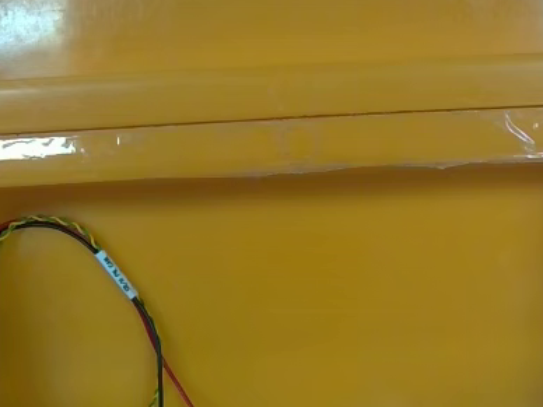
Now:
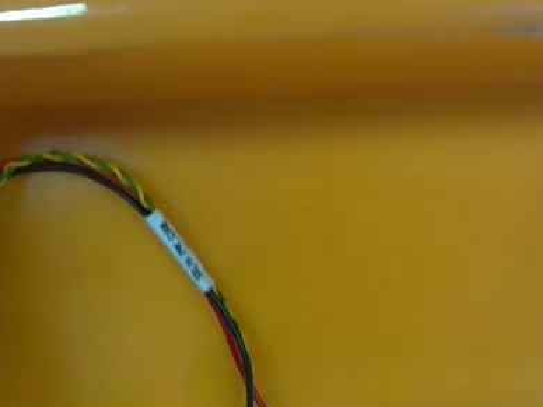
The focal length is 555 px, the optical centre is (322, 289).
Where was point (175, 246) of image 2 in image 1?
[113, 271]
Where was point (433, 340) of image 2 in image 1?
[274, 328]
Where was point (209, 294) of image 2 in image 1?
[134, 300]
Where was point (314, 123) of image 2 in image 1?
[195, 199]
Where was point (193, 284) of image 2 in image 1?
[124, 294]
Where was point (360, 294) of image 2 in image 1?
[227, 299]
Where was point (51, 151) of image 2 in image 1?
[38, 215]
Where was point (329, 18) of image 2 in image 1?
[169, 171]
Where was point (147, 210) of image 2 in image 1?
[96, 249]
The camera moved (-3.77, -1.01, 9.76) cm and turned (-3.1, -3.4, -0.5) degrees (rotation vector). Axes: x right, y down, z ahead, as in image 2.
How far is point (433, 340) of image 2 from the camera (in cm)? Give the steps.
In image 1: (274, 328)
Lens distortion: small
Corrected for the turn = (274, 328) rotated by (3.1, 3.4, 0.5) degrees = (307, 298)
Shift in x = 307 − 433 = -126 px
Pixels from centre = 307 − 322 = -15 px
Depth = (focal length × move right − pixels from centre × move ahead) / shift = (555 × (-3.77) − (-15) × 9.76) / (-126) = (-2092.35 − (-146.4)) / (-126) = -1945.95 / (-126) = 15.4 cm
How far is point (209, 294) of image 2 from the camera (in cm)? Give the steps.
In image 1: (134, 300)
Lens distortion: small
Corrected for the turn = (134, 300) rotated by (3.1, 3.4, 0.5) degrees = (170, 269)
Shift in x = 170 − 209 = -39 px
Pixels from centre = 170 − 322 = -152 px
Depth = (focal length × move right − pixels from centre × move ahead) / shift = (555 × (-3.77) − (-152) × 9.76) / (-39) = (-2092.35 − (-1483.52)) / (-39) = -608.83 / (-39) = 15.6 cm
